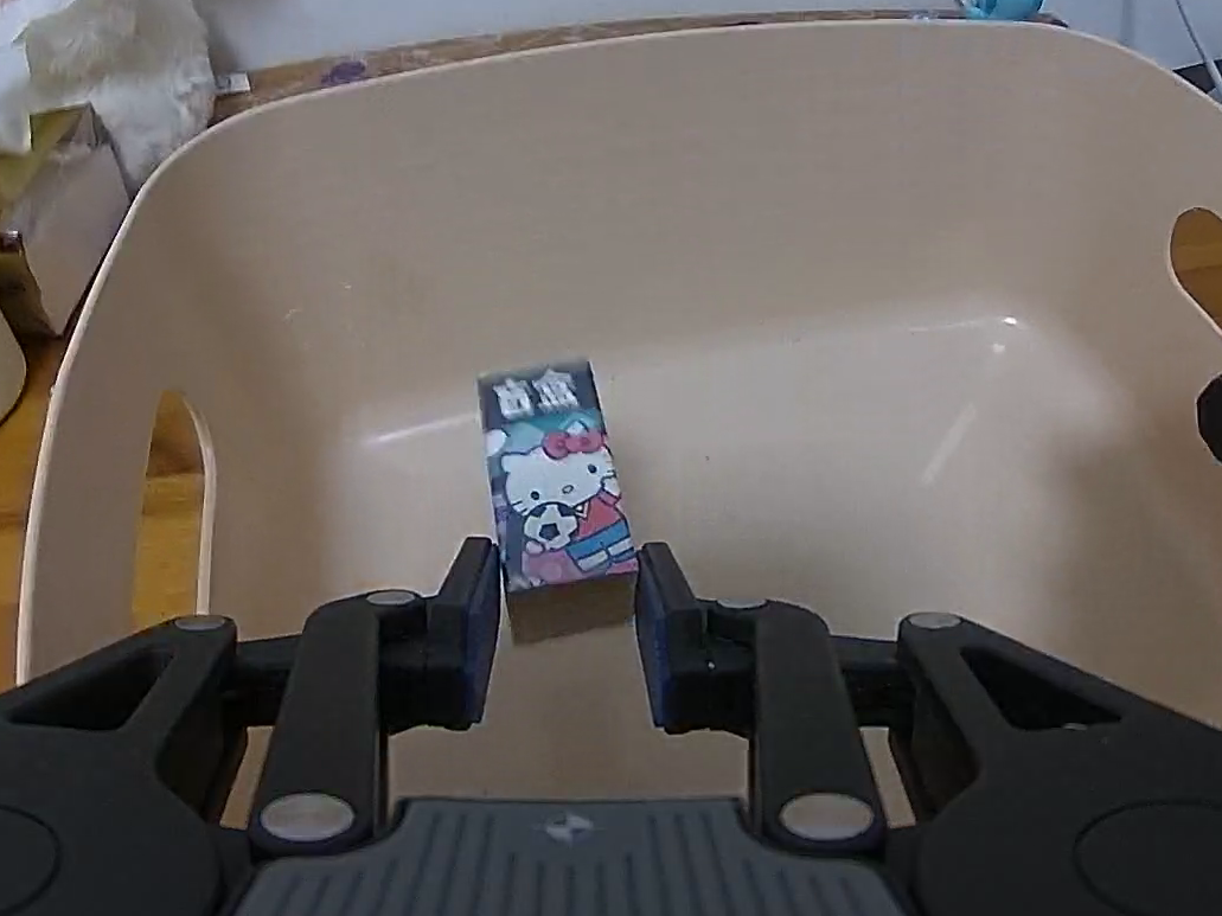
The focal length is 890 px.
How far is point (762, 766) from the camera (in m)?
0.067
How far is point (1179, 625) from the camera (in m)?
0.206
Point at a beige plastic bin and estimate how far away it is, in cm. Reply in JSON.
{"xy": [887, 326], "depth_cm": 30.2}
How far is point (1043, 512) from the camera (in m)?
0.244
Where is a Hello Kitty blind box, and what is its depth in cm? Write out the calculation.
Location: (544, 433)
Edges: (489, 486), (614, 464)
Size in the image = sqrt((614 - 489)**2 + (486 - 464)**2) = 127 px
Actual size ~ 2.3 cm
Distance = focal length * actual size / size in the image = 890 * 2.3 / 127 = 16.1 cm
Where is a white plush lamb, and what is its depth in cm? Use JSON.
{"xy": [64, 10], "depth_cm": 33.2}
